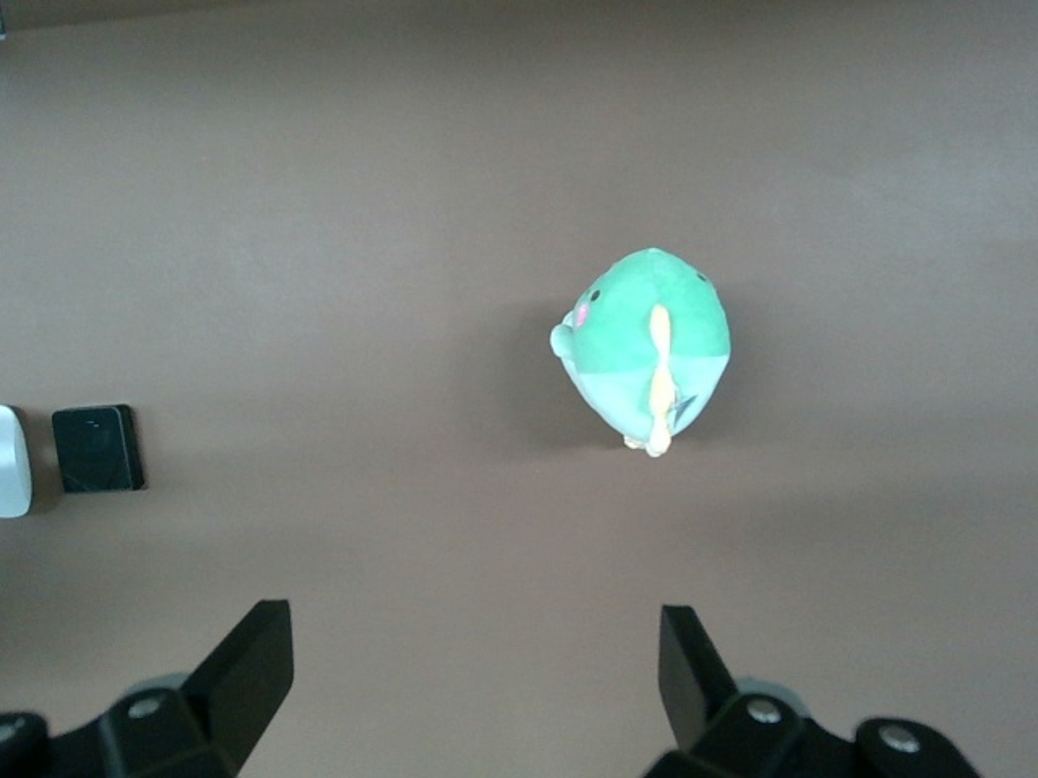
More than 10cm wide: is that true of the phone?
nope

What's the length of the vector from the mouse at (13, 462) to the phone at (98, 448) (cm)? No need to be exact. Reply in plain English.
Estimated: 8cm.

